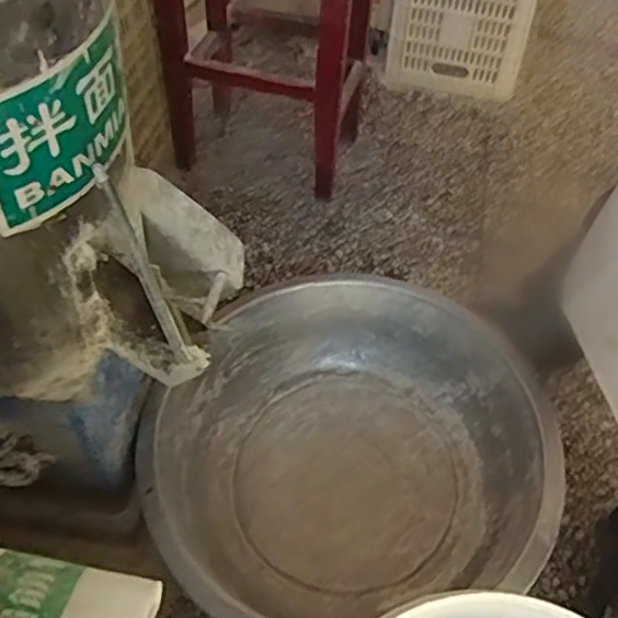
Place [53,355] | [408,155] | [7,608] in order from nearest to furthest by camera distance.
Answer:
[7,608], [53,355], [408,155]

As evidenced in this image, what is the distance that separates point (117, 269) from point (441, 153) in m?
1.043

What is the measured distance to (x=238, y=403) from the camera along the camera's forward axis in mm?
1060

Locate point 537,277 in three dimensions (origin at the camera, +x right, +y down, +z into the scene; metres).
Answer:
(0.431, -0.059, 1.238)

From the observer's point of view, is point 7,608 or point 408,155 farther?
point 408,155

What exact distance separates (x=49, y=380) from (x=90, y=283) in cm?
12.3

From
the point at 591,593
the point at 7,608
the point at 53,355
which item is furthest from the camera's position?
the point at 591,593

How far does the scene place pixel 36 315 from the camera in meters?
0.610

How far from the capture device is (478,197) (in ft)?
4.596

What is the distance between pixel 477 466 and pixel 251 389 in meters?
0.365

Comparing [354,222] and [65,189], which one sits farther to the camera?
[354,222]

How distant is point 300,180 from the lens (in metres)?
1.415

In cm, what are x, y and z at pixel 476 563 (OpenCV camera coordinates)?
(21.8, 33.0, 88.3)

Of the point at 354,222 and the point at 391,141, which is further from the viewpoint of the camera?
the point at 391,141

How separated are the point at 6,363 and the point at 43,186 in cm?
20.3

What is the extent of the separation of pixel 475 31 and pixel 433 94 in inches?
7.36

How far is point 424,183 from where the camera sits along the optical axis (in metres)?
1.431

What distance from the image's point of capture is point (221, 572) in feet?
2.896

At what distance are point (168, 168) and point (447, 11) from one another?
2.464 feet

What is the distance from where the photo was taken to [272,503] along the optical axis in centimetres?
96.2

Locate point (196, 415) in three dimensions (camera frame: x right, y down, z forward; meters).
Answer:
(-0.159, 0.151, 0.985)

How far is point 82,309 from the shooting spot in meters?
0.649

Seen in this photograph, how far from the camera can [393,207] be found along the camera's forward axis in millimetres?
1374
